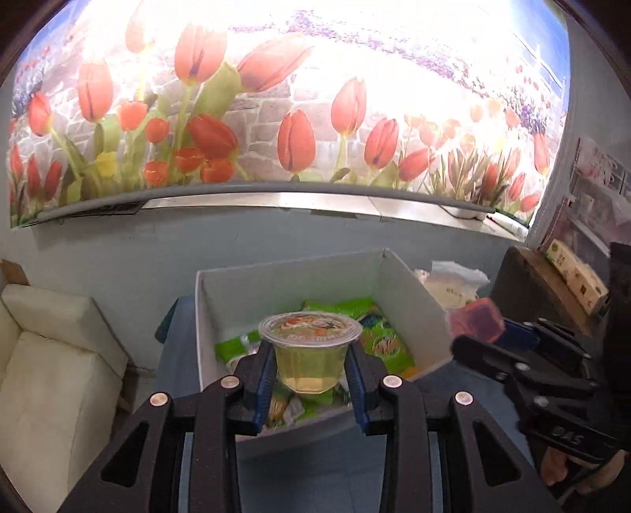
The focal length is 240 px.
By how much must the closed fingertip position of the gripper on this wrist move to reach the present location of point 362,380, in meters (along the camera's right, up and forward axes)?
(0.019, -0.005, -0.048)

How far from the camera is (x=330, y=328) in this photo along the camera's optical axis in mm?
117

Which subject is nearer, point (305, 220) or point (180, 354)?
point (180, 354)

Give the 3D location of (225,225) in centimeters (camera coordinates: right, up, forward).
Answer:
(-16.0, 8.7, 42.7)

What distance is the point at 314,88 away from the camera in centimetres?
28.1

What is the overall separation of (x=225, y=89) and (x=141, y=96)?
13.8 centimetres

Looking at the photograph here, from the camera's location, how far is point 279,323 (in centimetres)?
12.3

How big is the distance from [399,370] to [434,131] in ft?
1.36

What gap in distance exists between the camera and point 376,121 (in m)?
0.33

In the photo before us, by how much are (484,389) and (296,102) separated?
0.55 m

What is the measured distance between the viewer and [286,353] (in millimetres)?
109

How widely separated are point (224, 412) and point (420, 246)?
20.84 inches

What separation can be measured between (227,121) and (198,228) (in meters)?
0.21

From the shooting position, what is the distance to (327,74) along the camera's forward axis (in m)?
0.27

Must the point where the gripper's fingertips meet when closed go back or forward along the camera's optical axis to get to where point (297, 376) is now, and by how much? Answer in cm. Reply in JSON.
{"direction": "back", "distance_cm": 2.1}

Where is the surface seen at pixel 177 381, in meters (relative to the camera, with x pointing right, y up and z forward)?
(-0.185, -0.150, 0.273)

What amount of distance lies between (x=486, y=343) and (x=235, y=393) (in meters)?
0.13

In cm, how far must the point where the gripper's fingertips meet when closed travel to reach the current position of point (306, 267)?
20.5

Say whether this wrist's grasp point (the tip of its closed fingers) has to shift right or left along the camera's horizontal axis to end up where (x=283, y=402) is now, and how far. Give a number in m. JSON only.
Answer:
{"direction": "left", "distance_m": 0.033}

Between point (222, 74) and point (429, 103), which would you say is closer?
point (222, 74)

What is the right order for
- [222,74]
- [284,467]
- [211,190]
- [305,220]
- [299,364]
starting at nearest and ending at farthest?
[299,364] < [284,467] < [222,74] < [211,190] < [305,220]

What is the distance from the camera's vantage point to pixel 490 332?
0.429ft

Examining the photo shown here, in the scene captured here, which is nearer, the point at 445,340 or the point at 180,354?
the point at 445,340

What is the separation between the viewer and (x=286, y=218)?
17.09 inches

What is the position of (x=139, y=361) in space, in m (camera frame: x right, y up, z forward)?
(-0.640, -0.329, 0.692)

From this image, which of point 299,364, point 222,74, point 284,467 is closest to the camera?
point 299,364

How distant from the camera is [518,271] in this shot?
529 mm
